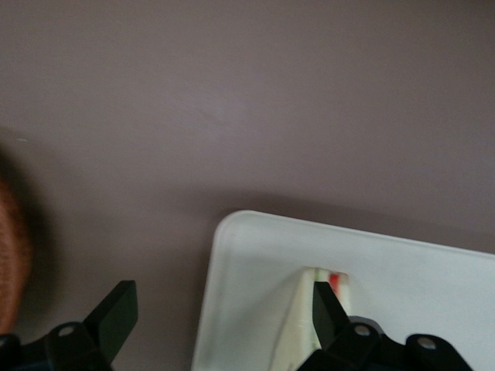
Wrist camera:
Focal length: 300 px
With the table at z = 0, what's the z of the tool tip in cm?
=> 16
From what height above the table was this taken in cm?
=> 32
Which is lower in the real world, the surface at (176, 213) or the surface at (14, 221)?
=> surface at (176, 213)
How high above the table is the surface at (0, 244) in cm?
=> 5
